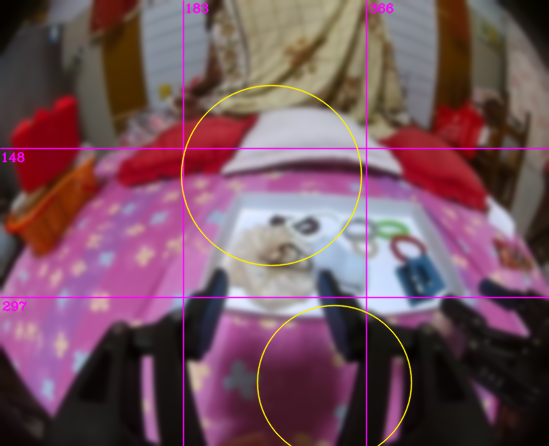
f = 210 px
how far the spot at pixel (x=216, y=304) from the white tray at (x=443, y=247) Taking depth into account, the spot at pixel (x=216, y=304) and the white tray at (x=443, y=247) are 32.8 cm apart.
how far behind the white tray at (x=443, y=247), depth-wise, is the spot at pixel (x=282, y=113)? Taking the white tray at (x=443, y=247) as the reference, the spot at pixel (x=282, y=113) is farther away by 27.7 cm.
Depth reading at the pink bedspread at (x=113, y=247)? The pink bedspread at (x=113, y=247) has a depth from the camera of 30.7 cm.
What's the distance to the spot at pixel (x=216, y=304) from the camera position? In this image, the depth of the spot at pixel (x=216, y=304) is roughly 9.4 cm.
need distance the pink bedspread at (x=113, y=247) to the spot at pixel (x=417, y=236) The spot at pixel (x=417, y=236) lies at a distance from the pink bedspread at (x=113, y=247) of about 54.6 cm.
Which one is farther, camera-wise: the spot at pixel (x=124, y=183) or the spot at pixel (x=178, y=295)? Checking the spot at pixel (x=124, y=183) against the spot at pixel (x=178, y=295), the farther from the camera turns out to be the spot at pixel (x=124, y=183).
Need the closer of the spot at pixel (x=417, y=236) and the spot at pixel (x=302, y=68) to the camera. Comparing how far the spot at pixel (x=417, y=236) and the spot at pixel (x=302, y=68) are from the camera, the nearer is the spot at pixel (x=417, y=236).
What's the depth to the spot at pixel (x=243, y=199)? The spot at pixel (x=243, y=199) appears at a camera distance of 36.3 cm.
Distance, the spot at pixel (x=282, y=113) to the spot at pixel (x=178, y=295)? Straight-line distance, the spot at pixel (x=282, y=113) to the spot at pixel (x=178, y=295): 50.9 cm.
